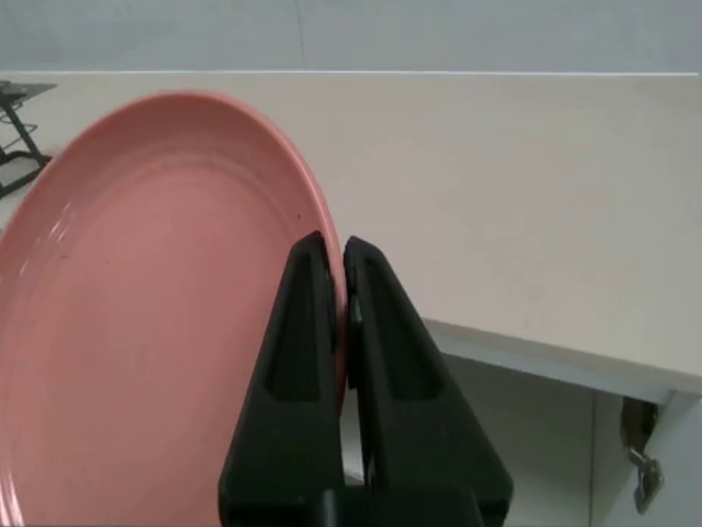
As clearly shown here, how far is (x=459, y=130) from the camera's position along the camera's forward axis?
66.9 cm

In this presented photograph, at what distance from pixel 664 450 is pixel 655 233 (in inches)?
7.24

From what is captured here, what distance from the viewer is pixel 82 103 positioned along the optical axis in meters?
0.96

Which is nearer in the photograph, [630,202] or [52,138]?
[630,202]

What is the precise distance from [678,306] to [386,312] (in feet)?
1.24

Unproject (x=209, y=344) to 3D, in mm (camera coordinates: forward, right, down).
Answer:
(145, -43, 25)

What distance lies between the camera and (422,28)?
83.7 cm

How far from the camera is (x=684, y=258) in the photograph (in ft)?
1.43

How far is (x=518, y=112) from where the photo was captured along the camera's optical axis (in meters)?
0.70

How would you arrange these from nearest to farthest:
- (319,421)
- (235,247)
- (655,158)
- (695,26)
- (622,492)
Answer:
(319,421), (235,247), (622,492), (655,158), (695,26)

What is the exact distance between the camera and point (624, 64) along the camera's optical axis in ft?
2.57

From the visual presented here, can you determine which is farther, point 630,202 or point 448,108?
point 448,108

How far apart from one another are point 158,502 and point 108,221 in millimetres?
94

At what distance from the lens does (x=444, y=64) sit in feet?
2.84

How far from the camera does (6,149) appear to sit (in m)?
0.80

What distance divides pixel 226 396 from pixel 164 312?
0.122 feet

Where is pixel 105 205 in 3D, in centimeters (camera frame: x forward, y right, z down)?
(16.7, -8.8, -2.1)

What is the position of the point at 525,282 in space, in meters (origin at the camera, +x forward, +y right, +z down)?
(0.426, 0.143, 0.016)

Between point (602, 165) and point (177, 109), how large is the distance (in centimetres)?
53.4

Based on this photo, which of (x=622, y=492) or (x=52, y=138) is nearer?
(x=622, y=492)

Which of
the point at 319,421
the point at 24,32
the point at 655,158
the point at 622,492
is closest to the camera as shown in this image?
the point at 319,421

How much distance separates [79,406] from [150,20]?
1.06 meters

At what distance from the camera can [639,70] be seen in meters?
0.78
